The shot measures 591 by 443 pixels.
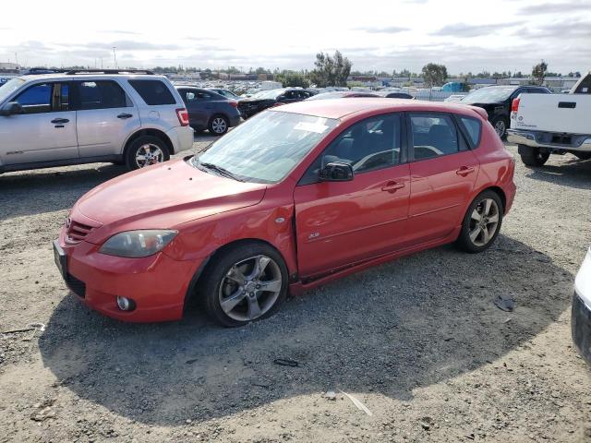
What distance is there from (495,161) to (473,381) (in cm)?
269

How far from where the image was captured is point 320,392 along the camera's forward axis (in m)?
3.12

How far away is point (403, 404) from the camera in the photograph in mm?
3031

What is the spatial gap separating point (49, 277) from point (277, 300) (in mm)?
2284

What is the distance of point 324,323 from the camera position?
3943 mm

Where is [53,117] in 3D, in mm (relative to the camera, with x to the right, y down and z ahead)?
(-3826, -1640, 7973)

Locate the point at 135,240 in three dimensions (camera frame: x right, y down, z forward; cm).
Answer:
(-109, 13, 344)

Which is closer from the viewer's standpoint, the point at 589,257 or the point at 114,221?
the point at 589,257

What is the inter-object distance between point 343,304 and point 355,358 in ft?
2.69

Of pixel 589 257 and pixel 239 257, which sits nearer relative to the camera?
pixel 589 257

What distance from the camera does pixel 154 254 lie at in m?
3.40

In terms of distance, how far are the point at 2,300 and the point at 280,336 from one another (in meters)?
2.41

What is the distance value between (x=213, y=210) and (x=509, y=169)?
3.38 metres

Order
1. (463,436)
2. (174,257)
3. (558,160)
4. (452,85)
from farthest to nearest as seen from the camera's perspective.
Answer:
(452,85)
(558,160)
(174,257)
(463,436)

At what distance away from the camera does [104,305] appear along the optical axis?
3496 millimetres

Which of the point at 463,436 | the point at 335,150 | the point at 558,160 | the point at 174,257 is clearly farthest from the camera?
the point at 558,160

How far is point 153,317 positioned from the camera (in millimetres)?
3527

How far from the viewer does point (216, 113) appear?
1561 cm

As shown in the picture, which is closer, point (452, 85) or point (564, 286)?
point (564, 286)

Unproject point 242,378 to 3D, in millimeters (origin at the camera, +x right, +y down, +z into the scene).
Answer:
(-341, 1011, 3242)

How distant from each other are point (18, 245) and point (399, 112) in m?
4.27

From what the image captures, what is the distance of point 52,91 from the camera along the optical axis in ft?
26.5

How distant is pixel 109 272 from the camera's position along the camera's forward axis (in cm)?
338
